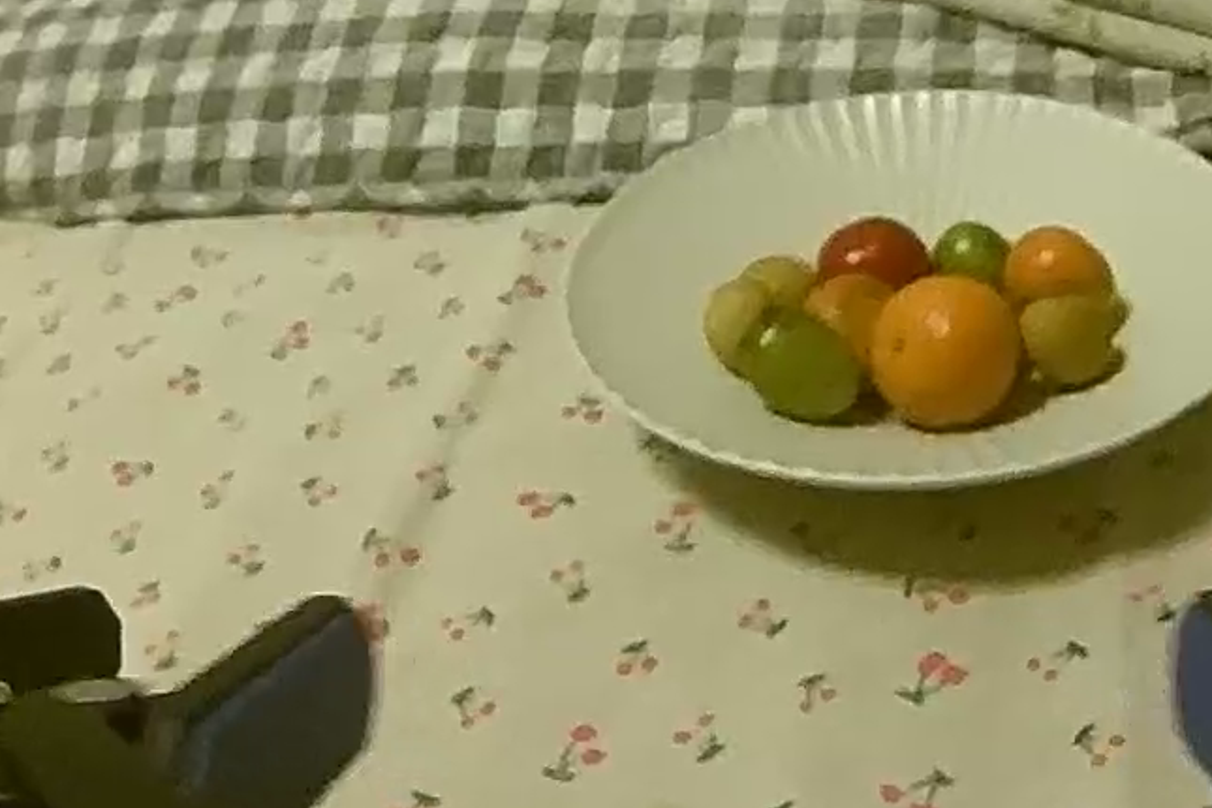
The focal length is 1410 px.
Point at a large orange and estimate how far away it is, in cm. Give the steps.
Pixel: (946, 344)
Edges: (945, 277), (945, 429)
Apparent size = 429 - 277 = 152 px
Real size ≈ 4.1 cm
Depth = focal length · real size / apparent size = 1410 · 4.1 / 152 = 38.0 cm
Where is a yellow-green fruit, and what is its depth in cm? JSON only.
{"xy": [1072, 337], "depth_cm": 38.1}
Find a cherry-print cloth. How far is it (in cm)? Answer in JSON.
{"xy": [696, 728], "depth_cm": 32.1}
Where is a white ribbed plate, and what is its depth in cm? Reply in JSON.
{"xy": [936, 158], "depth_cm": 48.6}
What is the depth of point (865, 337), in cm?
39.6
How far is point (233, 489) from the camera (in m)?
0.409
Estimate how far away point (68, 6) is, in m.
0.606
